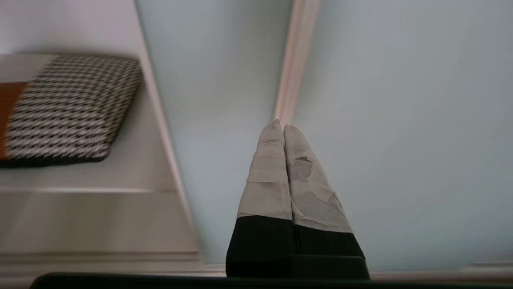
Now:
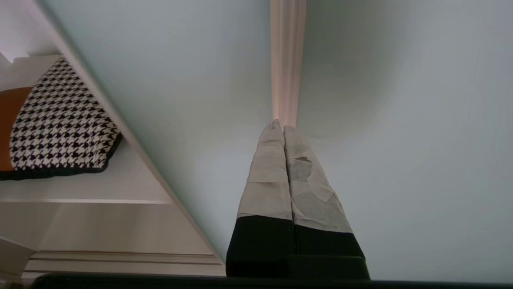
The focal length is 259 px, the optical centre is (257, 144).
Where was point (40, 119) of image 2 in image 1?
[38, 112]
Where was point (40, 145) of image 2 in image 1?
[39, 136]
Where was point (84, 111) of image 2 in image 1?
[85, 106]
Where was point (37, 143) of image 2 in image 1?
[35, 134]
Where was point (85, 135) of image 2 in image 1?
[87, 127]
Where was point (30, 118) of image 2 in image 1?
[27, 111]
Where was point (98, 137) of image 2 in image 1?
[100, 130]
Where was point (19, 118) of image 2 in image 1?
[15, 110]
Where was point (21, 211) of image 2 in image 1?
out of view
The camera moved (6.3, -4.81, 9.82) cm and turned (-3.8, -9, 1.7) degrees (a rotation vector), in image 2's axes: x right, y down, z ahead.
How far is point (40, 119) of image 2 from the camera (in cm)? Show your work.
Same point in image 1: (38, 112)
Lens distortion: small
Corrected for the turn = (38, 112) rotated by (3.8, 9, -1.7) degrees = (98, 104)
Shift in x = 98 − 40 = 58 px
Pixels from centre = 98 − 257 = -159 px
Depth = (focal length × move right − pixels from centre × move ahead) ÷ shift = (259 × 6.3 − (-159) × 9.82) ÷ 58 = (1631.7 − (-1561.38)) ÷ 58 = 3193.08 ÷ 58 = 55.1 cm
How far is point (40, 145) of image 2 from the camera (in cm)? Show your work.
Same point in image 1: (39, 136)
Lens distortion: small
Corrected for the turn = (39, 136) rotated by (3.8, 9, -1.7) degrees = (100, 126)
Shift in x = 100 − 40 = 60 px
Pixels from centre = 100 − 257 = -157 px
Depth = (focal length × move right − pixels from centre × move ahead) ÷ shift = (259 × 6.3 − (-157) × 9.82) ÷ 60 = (1631.7 − (-1541.74)) ÷ 60 = 3173.44 ÷ 60 = 52.9 cm
